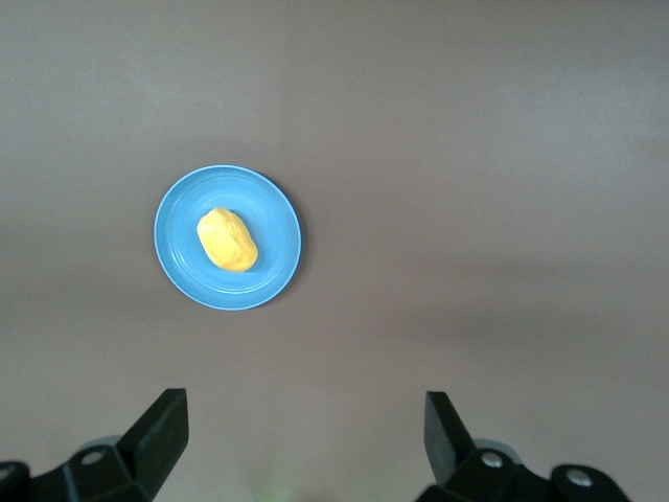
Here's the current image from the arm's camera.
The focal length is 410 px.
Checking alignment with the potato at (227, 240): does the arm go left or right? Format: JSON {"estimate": "left"}
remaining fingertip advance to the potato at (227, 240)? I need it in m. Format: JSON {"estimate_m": 0.358}
